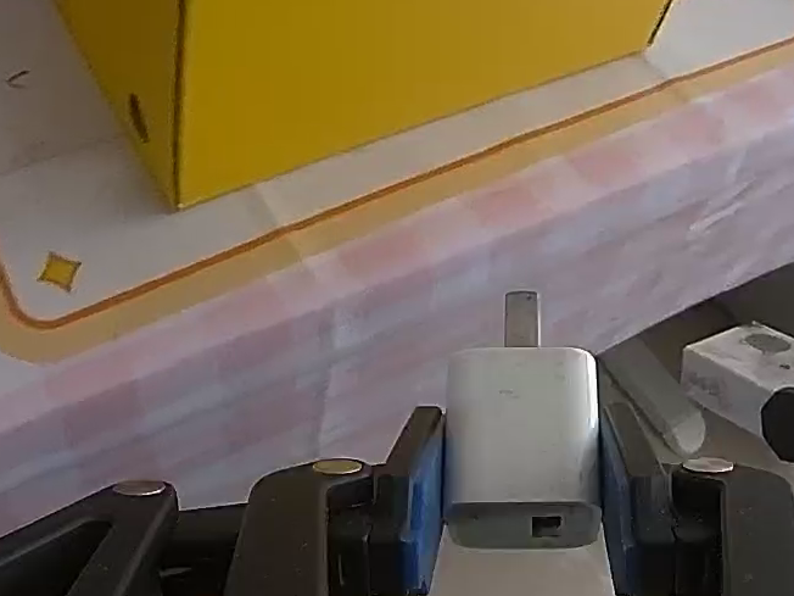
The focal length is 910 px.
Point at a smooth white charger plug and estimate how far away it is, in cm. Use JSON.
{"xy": [521, 446], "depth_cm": 13.1}
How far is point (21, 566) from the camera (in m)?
0.075
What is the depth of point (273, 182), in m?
0.302
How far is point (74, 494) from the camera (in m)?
0.248
